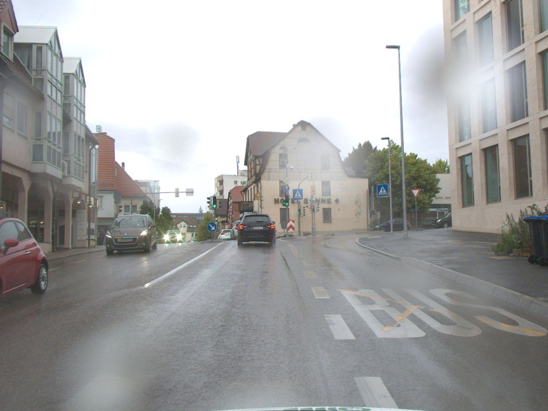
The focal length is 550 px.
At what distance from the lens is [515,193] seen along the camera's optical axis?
98.2ft

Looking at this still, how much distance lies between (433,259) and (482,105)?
2155 centimetres

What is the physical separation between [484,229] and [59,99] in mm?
24073

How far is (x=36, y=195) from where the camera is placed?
2972cm

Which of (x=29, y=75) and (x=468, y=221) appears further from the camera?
(x=468, y=221)

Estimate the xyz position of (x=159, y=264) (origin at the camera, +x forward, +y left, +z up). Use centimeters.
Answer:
(1697, 348, -172)

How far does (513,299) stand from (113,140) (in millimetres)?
59600

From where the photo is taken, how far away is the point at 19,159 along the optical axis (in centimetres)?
2298

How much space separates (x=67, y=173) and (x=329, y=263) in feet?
59.3

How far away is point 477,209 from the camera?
33129 mm

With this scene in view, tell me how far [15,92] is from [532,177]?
971 inches

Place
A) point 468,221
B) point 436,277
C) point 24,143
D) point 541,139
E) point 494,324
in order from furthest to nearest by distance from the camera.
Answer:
point 468,221, point 541,139, point 24,143, point 436,277, point 494,324

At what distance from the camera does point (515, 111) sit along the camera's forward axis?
2995 centimetres

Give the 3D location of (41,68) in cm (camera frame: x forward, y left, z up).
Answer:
(2492, 1026, 578)

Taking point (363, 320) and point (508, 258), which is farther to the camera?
point (508, 258)

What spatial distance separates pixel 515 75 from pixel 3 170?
25501 millimetres

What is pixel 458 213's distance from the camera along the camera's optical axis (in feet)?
116

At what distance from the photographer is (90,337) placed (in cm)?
690

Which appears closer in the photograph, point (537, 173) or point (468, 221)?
point (537, 173)

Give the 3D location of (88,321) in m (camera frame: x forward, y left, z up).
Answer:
(8.06, 2.65, -1.58)

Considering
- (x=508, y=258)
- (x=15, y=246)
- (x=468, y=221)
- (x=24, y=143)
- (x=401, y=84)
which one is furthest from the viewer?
(x=468, y=221)

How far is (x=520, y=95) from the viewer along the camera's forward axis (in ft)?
96.8

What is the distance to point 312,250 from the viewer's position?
3945cm
